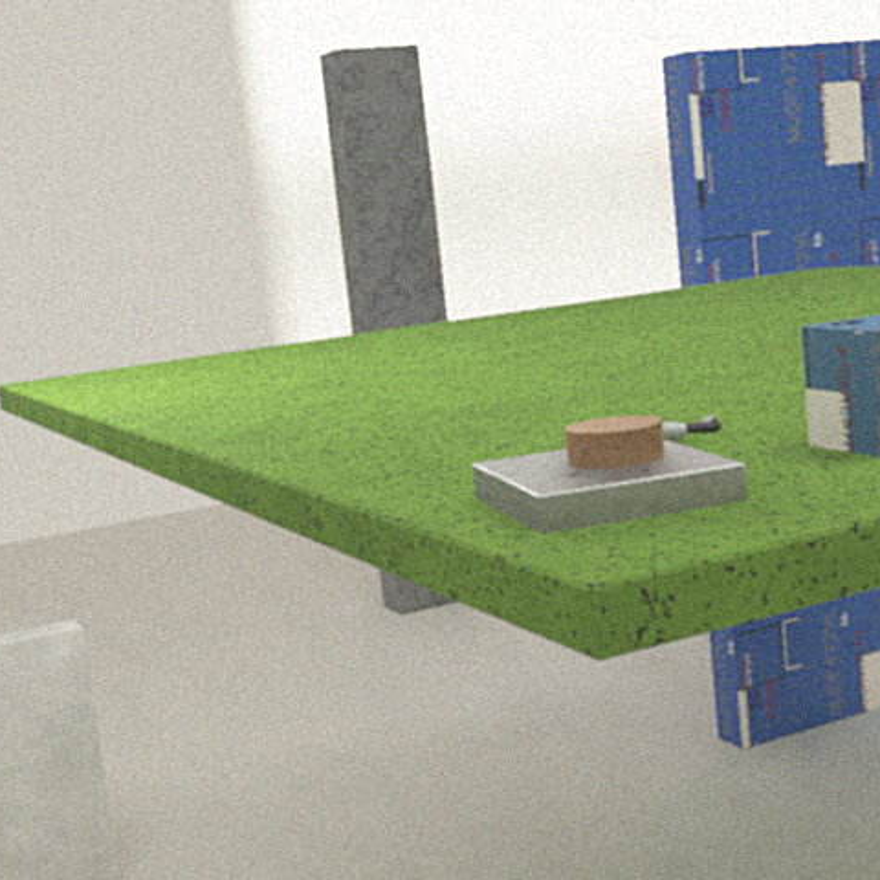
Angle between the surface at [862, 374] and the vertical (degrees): 0 deg
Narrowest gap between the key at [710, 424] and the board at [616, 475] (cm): 10 cm
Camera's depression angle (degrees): 9 deg
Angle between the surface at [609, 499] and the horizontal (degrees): 90 deg
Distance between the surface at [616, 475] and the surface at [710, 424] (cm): 22 cm
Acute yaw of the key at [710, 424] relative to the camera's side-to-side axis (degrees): 70 deg
